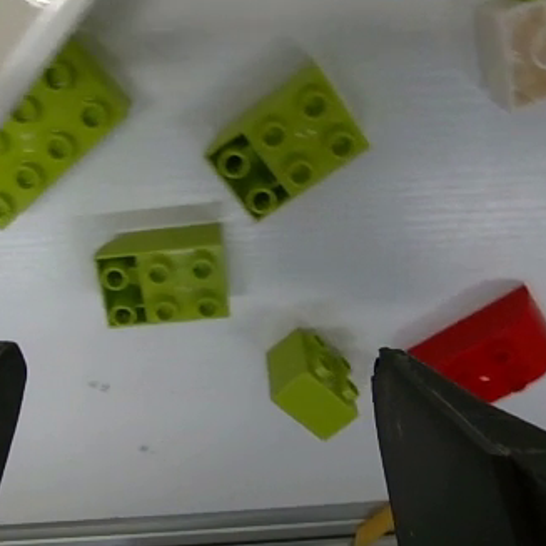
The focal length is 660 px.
### I need to know whether the red lego is less than 8 centimeters from the hand's fingertips. Return a boolean.
false

